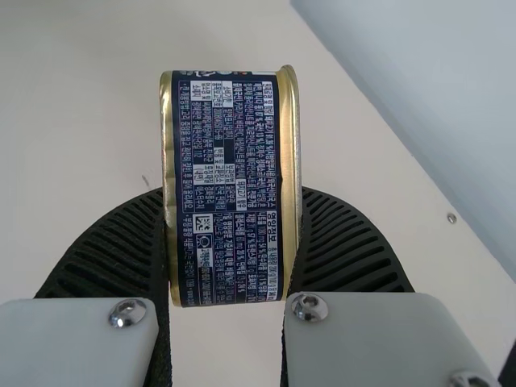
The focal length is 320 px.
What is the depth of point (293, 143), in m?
0.106
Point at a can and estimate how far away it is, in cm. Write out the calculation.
Location: (231, 163)
Opposite edges: (228, 71), (236, 303)
Apparent size = √((236 - 228)² + (303 - 71)²) = 232 px
Physical size ≈ 7.7 cm
Distance from the camera = focal length · physical size / apparent size = 320 · 7.7 / 232 = 10.6 cm
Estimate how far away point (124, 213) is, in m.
0.104
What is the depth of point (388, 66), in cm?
44.6
